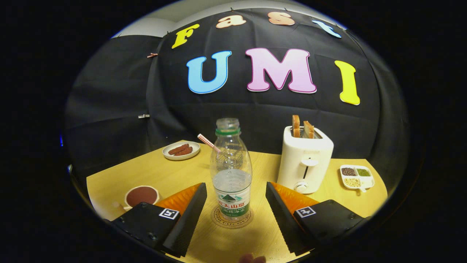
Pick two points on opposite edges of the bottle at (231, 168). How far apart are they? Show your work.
Physical size: about 4.9 cm
Edge pixels: (210, 172), (251, 166)
Size in pixels = sqrt((251 - 210)^2 + (172 - 166)^2) = 41 px
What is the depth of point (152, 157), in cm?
48.9
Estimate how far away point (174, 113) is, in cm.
77.4
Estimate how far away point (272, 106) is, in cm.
52.9
